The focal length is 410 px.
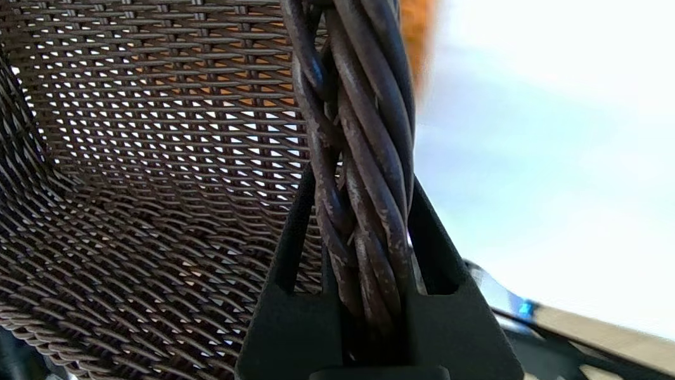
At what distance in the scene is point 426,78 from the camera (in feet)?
1.356

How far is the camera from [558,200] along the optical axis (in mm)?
401

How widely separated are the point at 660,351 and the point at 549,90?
0.264 metres

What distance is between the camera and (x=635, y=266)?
0.391m

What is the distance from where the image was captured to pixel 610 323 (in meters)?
0.410

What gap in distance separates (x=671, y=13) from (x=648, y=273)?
0.729ft

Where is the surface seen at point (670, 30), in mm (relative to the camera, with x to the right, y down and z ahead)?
(260, -126, 333)

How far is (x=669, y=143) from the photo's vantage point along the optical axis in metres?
0.354

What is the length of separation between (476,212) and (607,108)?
146 millimetres

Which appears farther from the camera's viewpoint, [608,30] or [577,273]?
[577,273]

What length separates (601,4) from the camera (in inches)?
13.53

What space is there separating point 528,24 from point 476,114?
0.089 metres

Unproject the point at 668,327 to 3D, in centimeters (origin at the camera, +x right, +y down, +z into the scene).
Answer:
(30.2, 12.5, 39.2)

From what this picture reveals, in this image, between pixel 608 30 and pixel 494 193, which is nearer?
pixel 608 30

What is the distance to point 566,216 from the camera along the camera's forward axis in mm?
402

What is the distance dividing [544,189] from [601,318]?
13.8cm

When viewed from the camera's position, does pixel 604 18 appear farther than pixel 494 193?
No

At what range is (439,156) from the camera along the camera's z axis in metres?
0.431

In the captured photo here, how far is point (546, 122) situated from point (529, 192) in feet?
0.227

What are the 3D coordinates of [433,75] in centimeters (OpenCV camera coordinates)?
(9.4, -11.4, 41.1)

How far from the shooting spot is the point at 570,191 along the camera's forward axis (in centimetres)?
39.5
